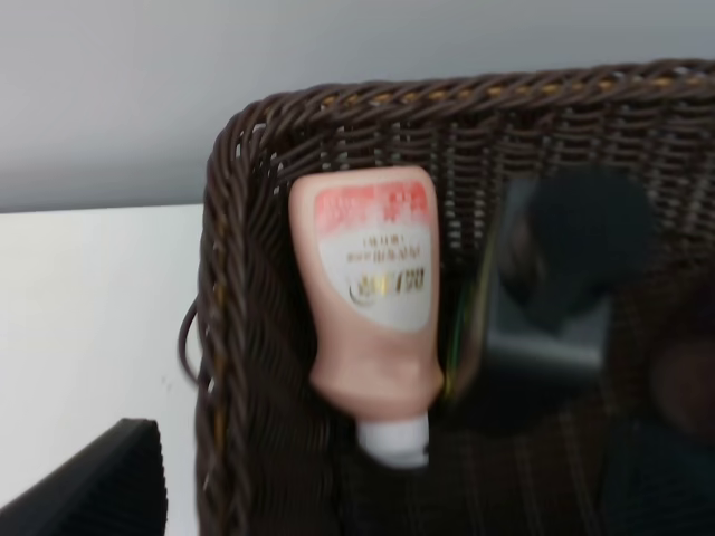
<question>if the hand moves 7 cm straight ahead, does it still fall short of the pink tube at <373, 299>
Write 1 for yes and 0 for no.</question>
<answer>1</answer>
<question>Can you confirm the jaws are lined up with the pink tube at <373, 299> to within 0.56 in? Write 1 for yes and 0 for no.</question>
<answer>0</answer>
